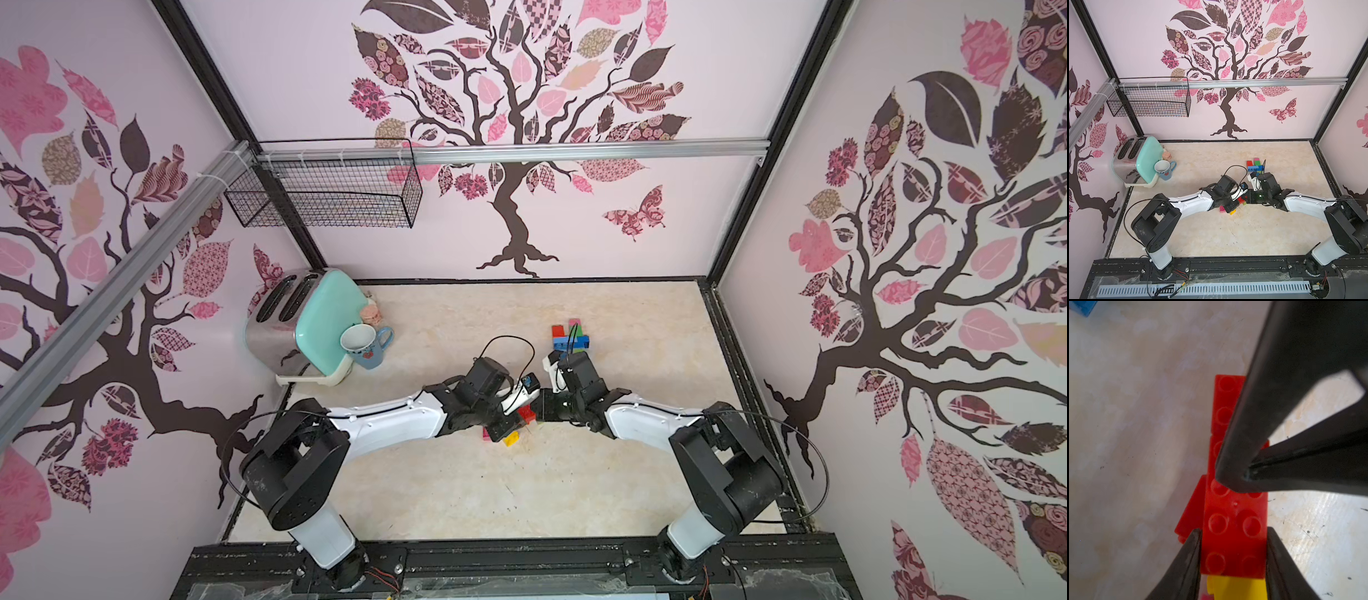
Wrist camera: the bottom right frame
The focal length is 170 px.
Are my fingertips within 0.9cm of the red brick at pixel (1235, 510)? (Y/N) N
